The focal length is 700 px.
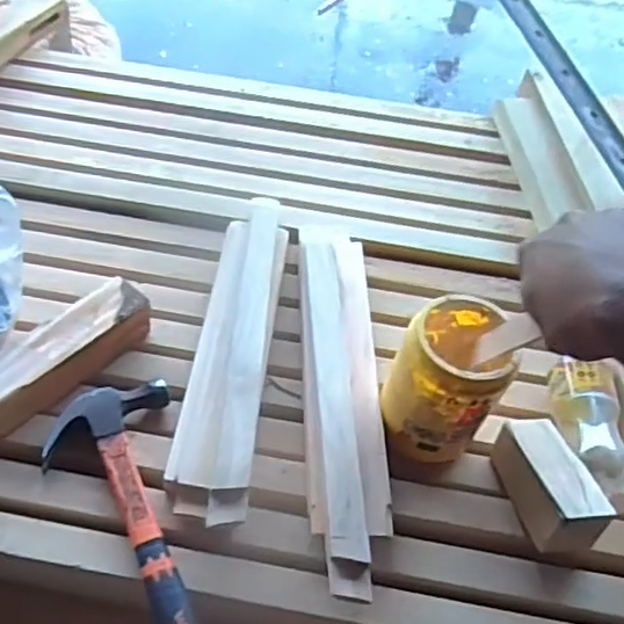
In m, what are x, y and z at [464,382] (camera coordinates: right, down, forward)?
(0.119, 0.056, 0.570)

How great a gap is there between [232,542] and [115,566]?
0.100m

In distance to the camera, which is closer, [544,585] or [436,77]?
[544,585]

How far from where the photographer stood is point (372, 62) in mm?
2728

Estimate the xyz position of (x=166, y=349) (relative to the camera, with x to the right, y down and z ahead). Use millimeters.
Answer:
(-150, 39, 712)

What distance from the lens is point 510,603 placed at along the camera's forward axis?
1.969 feet

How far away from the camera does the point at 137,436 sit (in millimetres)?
637

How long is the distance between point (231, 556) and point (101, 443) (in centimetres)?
14.9

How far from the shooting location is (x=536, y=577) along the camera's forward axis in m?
0.609

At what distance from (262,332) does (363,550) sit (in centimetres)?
22.6

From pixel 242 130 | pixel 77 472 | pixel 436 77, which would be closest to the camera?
pixel 77 472

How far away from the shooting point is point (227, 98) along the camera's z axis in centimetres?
95.7

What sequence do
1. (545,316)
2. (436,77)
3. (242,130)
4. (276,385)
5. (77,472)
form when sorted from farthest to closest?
(436,77), (242,130), (276,385), (77,472), (545,316)

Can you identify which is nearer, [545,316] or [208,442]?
[545,316]

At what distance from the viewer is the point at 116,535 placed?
0.571 m

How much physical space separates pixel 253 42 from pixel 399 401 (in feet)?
7.746

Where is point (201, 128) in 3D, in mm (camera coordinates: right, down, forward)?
(-146, -240, 920)

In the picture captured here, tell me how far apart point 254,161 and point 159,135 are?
0.430 feet

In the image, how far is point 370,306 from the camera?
751mm

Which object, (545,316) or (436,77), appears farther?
(436,77)

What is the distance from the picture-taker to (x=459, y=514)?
2.098 feet

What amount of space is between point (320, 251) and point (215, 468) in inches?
10.64

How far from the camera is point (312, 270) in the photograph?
0.734 metres
